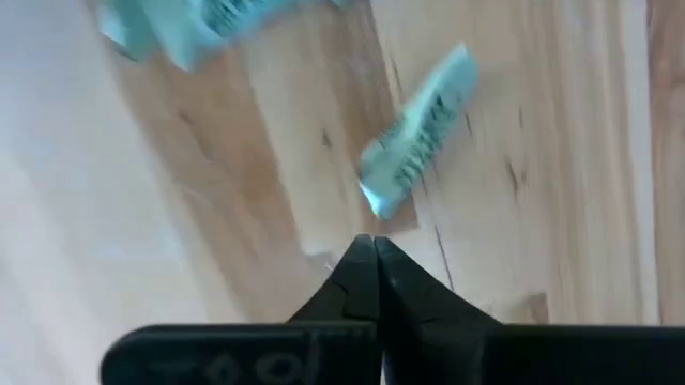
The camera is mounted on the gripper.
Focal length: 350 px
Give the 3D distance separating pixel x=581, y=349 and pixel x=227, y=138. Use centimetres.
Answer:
Approx. 10.9 cm.
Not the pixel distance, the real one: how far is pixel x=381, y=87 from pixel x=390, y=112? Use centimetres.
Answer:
Approx. 0.9 cm.
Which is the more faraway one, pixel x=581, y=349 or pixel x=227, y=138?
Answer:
Pixel x=227, y=138.
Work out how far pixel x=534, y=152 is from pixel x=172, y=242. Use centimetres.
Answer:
Approx. 13.2 cm.
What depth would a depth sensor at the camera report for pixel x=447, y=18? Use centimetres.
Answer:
Approx. 10.9 cm.
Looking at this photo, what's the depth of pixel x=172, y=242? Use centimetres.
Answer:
Approx. 12.4 cm.
